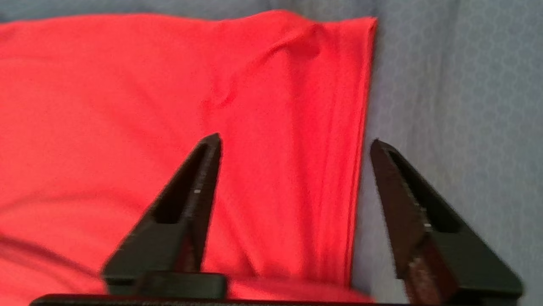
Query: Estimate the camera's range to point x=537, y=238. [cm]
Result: ~14.2 centimetres.
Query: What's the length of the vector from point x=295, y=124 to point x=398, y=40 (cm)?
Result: ~7.7 centimetres.
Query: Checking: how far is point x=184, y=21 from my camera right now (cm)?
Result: ~19.5 centimetres.
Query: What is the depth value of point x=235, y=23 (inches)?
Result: ~7.2 inches.
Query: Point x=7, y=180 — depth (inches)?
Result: ~9.9 inches.
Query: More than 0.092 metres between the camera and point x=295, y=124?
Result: Yes.
